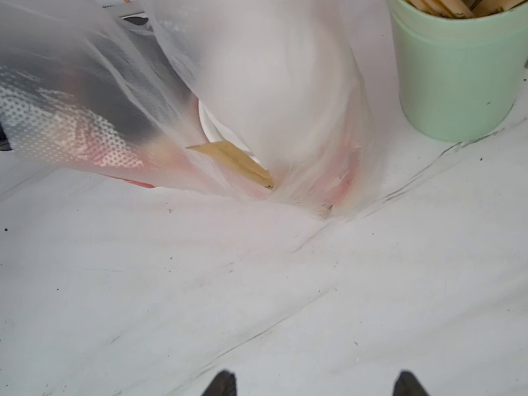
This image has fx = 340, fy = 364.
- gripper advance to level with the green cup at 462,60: 0.160m.
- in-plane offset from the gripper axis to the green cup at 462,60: Right 0.089m, up 0.065m.
